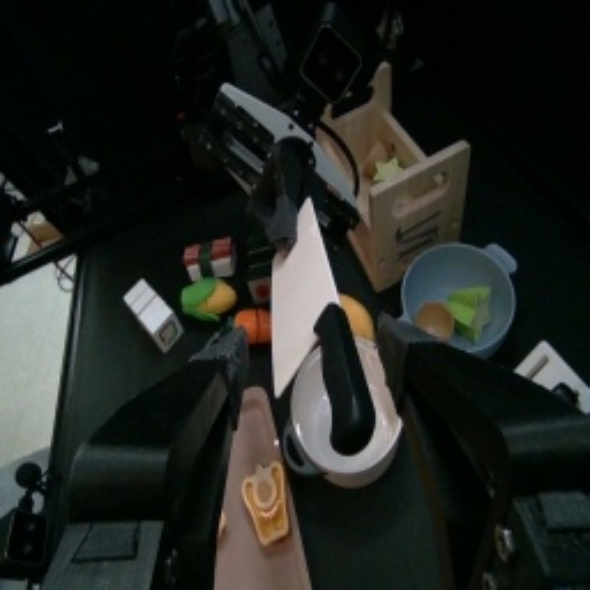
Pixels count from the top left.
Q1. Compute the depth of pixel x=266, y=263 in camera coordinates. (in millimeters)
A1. 559 mm.

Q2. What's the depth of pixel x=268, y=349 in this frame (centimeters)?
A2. 53.0 cm.

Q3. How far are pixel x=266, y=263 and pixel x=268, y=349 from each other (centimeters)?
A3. 10.0 cm.

